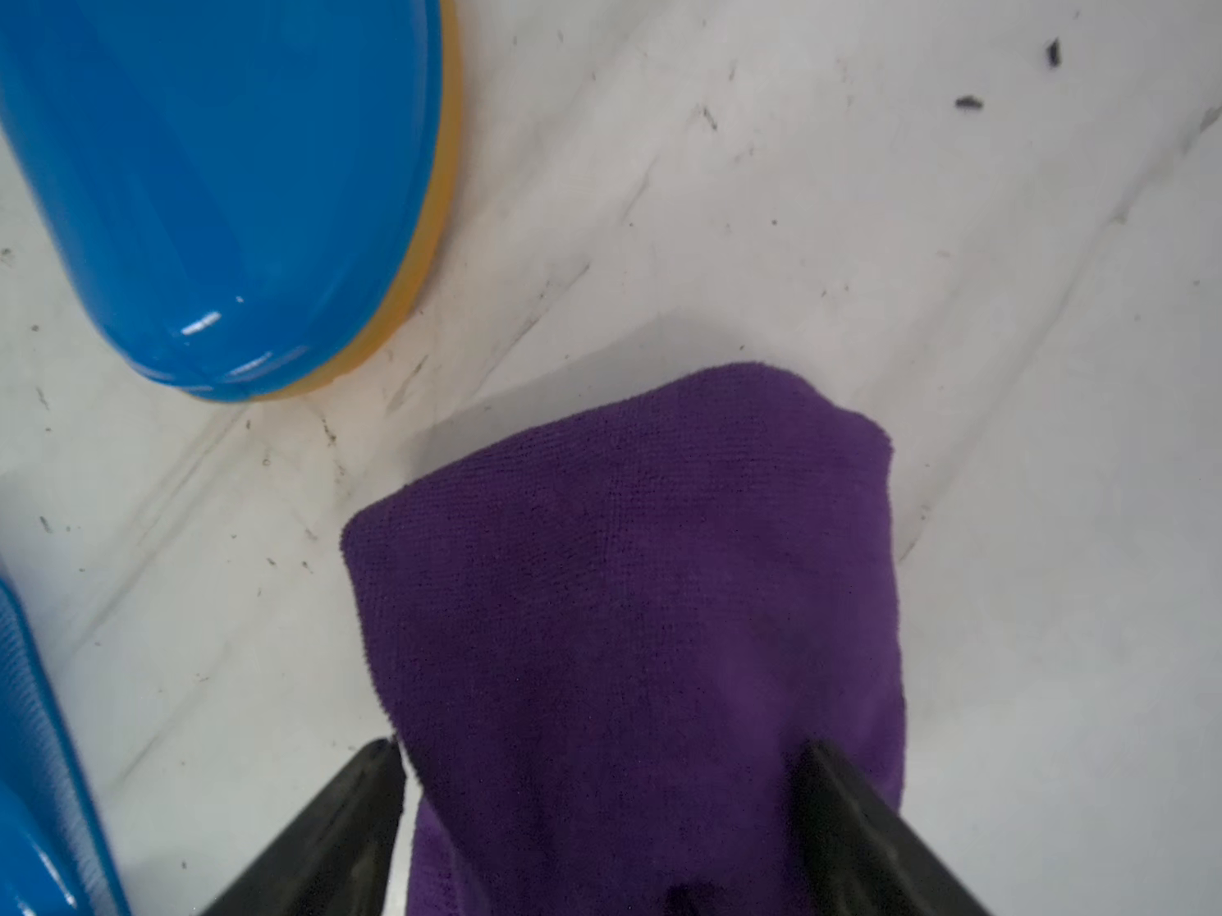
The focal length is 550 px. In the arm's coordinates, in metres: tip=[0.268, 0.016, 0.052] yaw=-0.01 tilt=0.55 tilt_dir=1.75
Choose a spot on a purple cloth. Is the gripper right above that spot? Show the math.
Purple cloth: at (624, 591)
Spot straight below the gripper: (642, 698)
Gap right in the image ≈ -0.001 m
Gap up in the image ≈ 0.030 m
Image right, in the arm's axes = (cos(yaw), sin(yaw)) = (cos(-0.01), sin(-0.01)) = (1.000, -0.010)
Image up, in the arm's axes = (-sin(yaw), cos(yaw)) = (0.010, 1.000)
Move = gap right × image right + gap up × image up = -0.001 × (1.000, -0.010) + 0.030 × (0.010, 1.000) = (-0.001, 0.030) m
Target = tip + move = (0.268, 0.016) + (-0.001, 0.030) = (0.267, 0.046) m
Length of the move = √((-0.001)² + 0.030²) = 0.030 m
Lined up (within 0.02 m)? 0.030 ≥ 0.02, so no
